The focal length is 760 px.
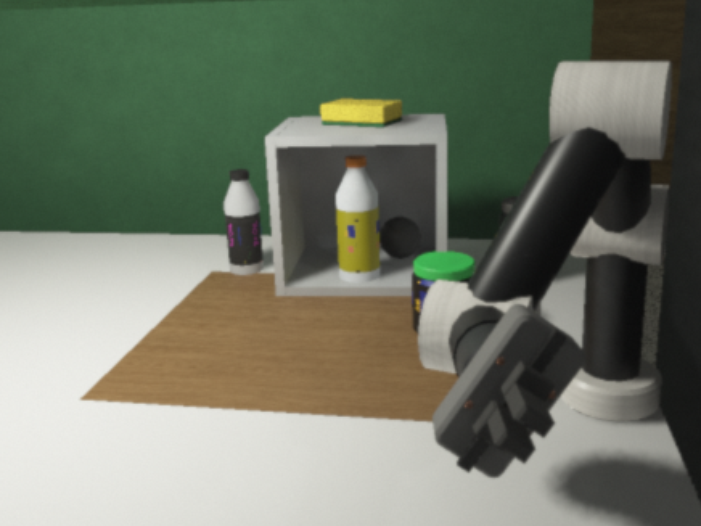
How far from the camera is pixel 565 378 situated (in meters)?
0.472

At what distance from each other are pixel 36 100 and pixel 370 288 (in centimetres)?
94.9

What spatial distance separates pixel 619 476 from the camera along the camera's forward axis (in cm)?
67.1

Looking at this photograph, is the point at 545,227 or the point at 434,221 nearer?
the point at 545,227

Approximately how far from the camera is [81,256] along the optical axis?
1.318m

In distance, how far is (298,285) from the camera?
110.6 centimetres

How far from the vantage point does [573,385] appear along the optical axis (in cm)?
76.7

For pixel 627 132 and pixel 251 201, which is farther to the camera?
pixel 251 201

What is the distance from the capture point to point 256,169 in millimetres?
1568

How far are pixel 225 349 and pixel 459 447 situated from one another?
509mm

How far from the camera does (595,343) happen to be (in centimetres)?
75.6

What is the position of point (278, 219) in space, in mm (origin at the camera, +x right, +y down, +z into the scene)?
(-101, -62, 1068)

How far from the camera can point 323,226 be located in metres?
1.260

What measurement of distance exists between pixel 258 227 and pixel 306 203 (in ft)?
0.342

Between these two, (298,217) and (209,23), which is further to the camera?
(209,23)

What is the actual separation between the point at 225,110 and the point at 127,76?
0.219 m

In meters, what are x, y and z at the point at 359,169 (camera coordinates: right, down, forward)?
(0.012, -0.133, 1.071)
